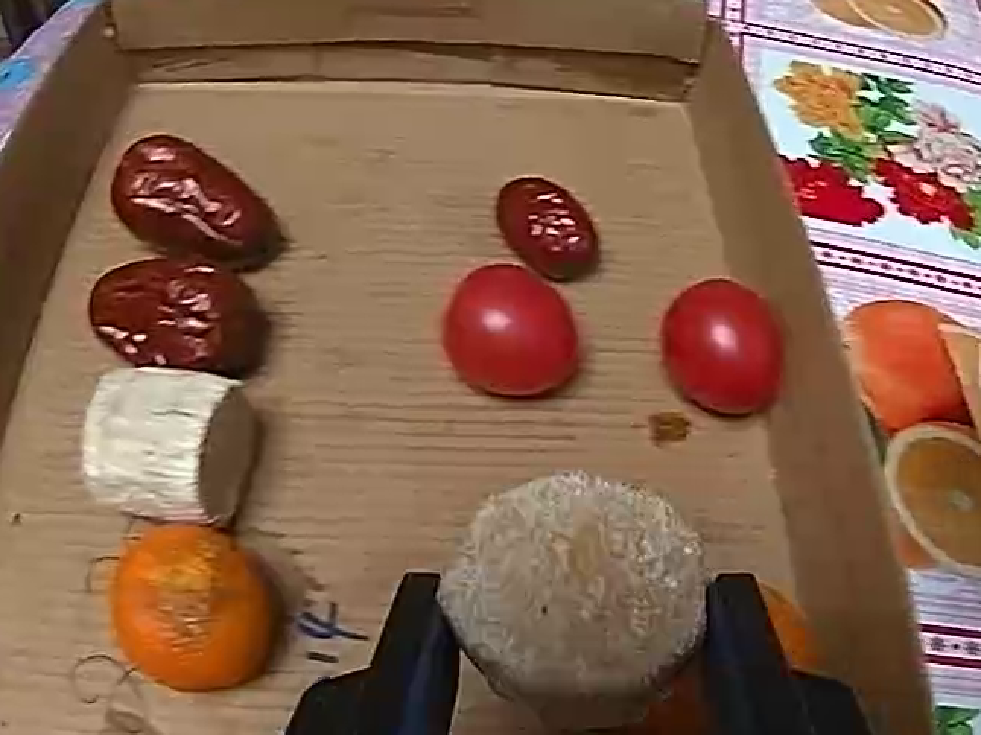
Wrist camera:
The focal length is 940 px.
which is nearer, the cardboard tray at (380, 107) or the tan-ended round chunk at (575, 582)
The tan-ended round chunk, it seems.

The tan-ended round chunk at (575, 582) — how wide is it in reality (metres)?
I'd estimate 0.030m.

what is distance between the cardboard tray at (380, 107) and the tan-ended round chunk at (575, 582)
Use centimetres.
Around 22.0cm, point to point.

